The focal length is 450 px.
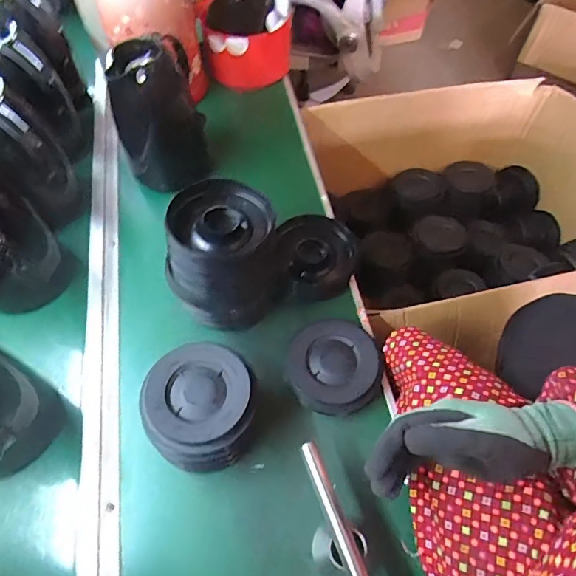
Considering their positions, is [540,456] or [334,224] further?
[334,224]

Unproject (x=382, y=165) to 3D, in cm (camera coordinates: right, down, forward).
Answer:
(23.1, -29.8, 109.0)

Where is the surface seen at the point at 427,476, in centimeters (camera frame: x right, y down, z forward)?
(14.0, 18.8, 44.6)

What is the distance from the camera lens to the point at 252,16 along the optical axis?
931 millimetres

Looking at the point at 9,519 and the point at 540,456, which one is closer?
the point at 540,456

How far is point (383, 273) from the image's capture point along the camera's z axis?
3.281ft

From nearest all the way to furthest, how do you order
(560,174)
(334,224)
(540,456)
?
(540,456) → (334,224) → (560,174)

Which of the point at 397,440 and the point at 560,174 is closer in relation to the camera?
the point at 397,440

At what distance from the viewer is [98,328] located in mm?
616

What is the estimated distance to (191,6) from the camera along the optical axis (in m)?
0.78

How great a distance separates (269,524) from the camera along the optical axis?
48.9 cm

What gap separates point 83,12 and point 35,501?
30.74 inches

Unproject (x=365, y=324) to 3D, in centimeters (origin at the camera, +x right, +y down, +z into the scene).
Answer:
(10.7, 5.0, 61.7)

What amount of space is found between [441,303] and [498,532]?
32.9cm

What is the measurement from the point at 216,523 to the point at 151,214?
477 millimetres

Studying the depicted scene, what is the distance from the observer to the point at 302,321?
0.60 metres

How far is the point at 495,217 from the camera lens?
3.515 feet

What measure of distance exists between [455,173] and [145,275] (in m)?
0.81

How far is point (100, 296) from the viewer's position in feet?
2.10

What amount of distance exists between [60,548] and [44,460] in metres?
0.10

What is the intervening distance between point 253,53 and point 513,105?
1.915ft

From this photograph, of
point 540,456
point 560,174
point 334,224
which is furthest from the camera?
point 560,174

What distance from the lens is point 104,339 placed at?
0.61 m
